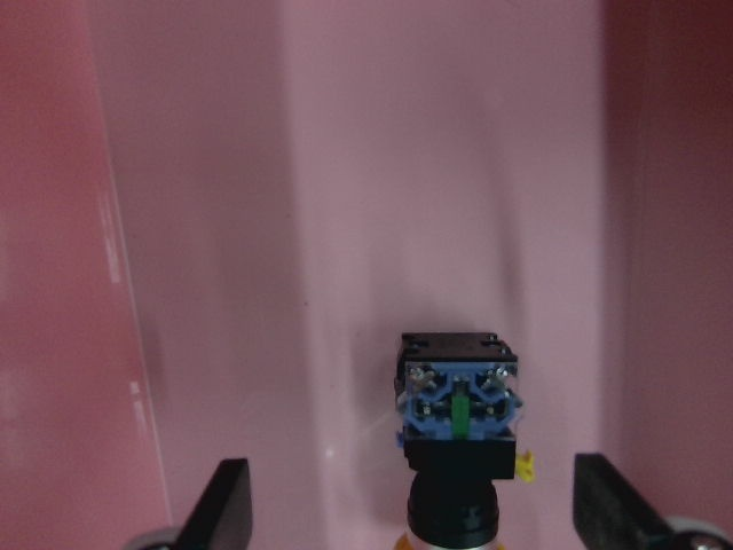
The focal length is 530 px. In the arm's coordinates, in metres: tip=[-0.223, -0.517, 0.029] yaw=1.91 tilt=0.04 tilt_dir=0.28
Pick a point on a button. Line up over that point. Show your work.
Button: at (457, 413)
Going straight down, the gripper lands at: (408, 468)
Gap right in the image ≈ 0.015 m
Gap up in the image ≈ 0.018 m
Image right, in the arm's axes = (cos(yaw), sin(yaw)) = (cos(1.91), sin(1.91)) = (-0.333, 0.943)
Image up, in the arm's axes = (-sin(yaw), cos(yaw)) = (-0.943, -0.333)
Move = gap right × image right + gap up × image up = 0.015 × (-0.333, 0.943) + 0.018 × (-0.943, -0.333) = (-0.022, 0.008) m
Target = tip + move = (-0.223, -0.517) + (-0.022, 0.008) = (-0.245, -0.509) m
Distance to move = √((-0.022)² + 0.008²) = 0.023 m
Lined up to begin with (within 0.02 m)? 0.023 ≥ 0.02, so no
